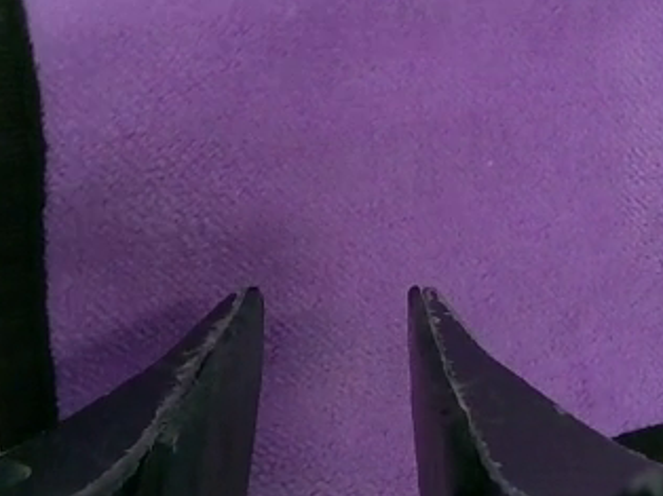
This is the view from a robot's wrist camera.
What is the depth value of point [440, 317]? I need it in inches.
5.0 in.
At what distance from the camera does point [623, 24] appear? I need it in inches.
7.9 in.
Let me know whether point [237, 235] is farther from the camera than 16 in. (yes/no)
No.
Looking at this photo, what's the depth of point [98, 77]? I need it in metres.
0.150 m.
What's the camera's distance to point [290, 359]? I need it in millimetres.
177 mm.
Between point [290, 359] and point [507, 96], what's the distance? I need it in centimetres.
7.8 cm.
